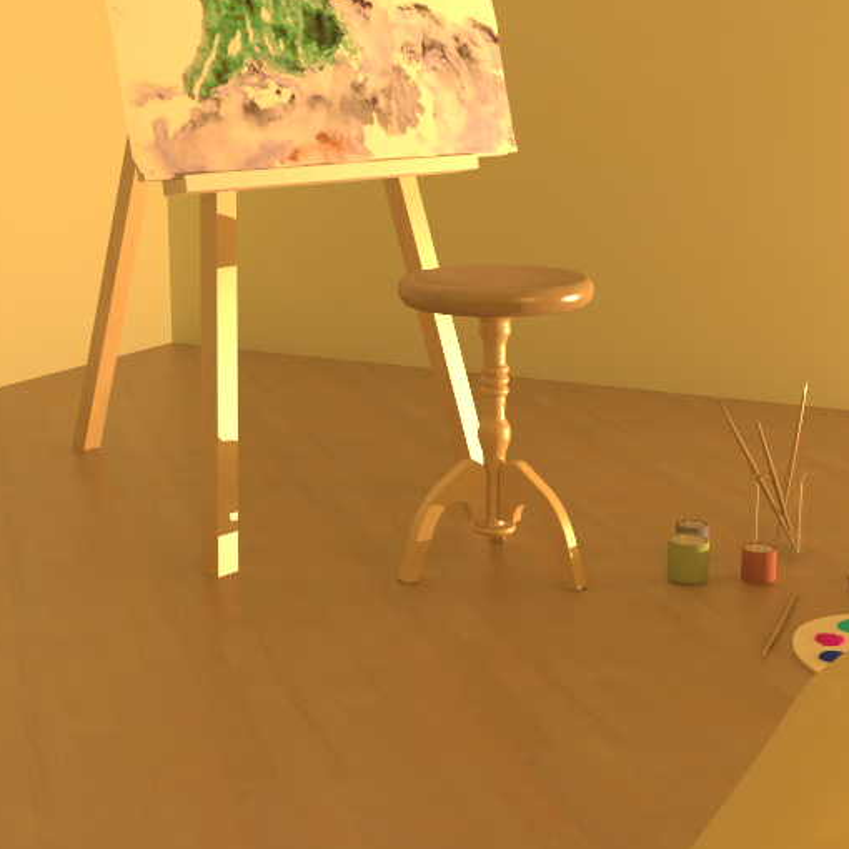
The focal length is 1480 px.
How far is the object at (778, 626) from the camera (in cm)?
244.5
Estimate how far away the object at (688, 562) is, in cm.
267.5
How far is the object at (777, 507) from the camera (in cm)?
281.5
